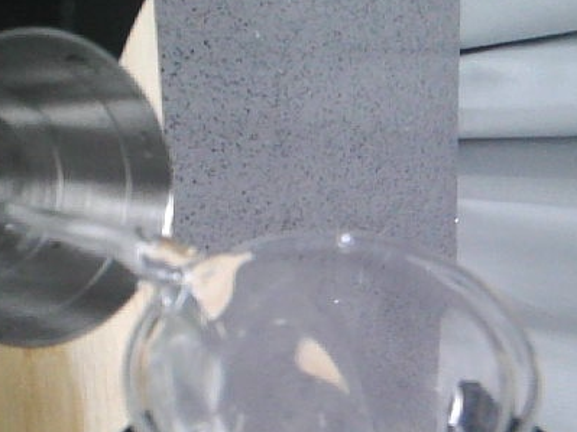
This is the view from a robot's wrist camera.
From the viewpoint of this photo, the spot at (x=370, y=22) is 47 cm away.
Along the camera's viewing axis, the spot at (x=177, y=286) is 10 cm out.
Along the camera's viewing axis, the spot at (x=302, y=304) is 11 cm out.
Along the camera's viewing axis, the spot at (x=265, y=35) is 39 cm out.
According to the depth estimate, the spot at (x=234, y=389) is 11 cm from the camera.
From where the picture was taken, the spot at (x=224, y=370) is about 11 cm away.
